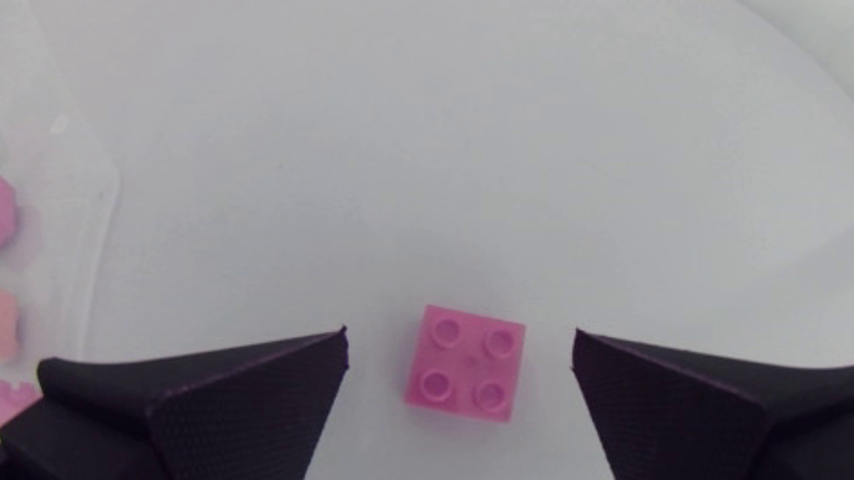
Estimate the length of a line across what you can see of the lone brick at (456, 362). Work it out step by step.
Actual size ≈ 3.2 cm
Edges: (414, 354), (517, 375)
Apparent size = √((517 - 414)² + (375 - 354)²) = 105 px
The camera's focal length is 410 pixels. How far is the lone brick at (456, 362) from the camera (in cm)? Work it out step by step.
Depth = focal length × actual size / apparent size = 410 × 3.2 / 105 = 12.5 cm
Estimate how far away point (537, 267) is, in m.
0.15
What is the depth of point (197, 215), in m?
0.14
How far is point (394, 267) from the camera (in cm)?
14.4
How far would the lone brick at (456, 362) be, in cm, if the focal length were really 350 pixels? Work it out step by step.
Depth = focal length × actual size / apparent size = 350 × 3.2 / 105 = 10.7 cm
